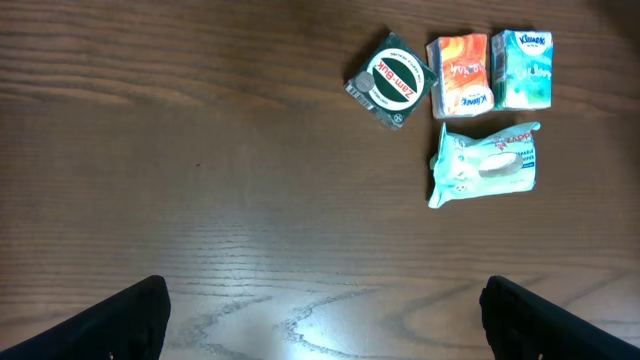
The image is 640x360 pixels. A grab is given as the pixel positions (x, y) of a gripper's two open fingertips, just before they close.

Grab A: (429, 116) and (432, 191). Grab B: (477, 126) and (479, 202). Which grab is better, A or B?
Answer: B

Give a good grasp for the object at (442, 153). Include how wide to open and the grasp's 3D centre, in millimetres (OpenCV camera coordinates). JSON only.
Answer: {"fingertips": [[476, 124], [477, 204]], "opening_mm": 82, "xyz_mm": [157, -16, 328]}

